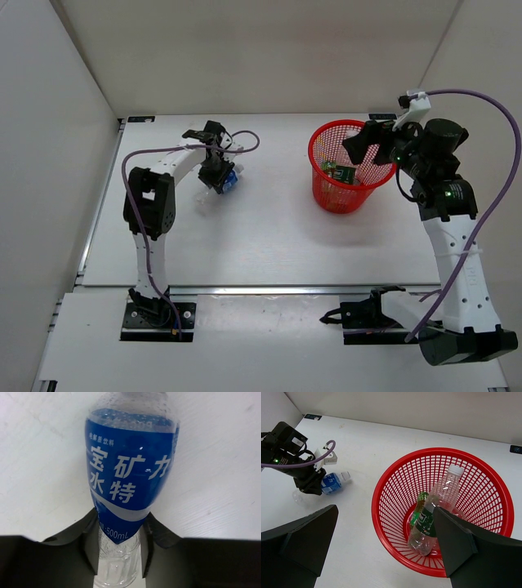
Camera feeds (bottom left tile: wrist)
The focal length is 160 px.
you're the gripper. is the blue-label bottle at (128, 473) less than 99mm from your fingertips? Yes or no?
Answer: yes
